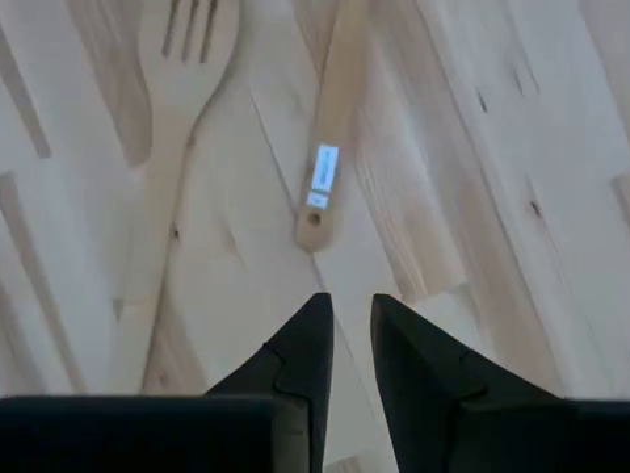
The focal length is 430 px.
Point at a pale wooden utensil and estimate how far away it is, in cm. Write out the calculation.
Position in the image: (340, 96)
Edge pixels: (316, 121), (352, 128)
Span in pixels = sqrt((352 - 316)**2 + (128 - 121)**2) = 37 px
Real span ~ 2.4 cm
Distance from the camera = focal length * real span / span in pixels = 430 * 2.4 / 37 = 27.9 cm
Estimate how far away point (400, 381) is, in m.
0.077
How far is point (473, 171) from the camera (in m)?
0.275
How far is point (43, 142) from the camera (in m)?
0.271
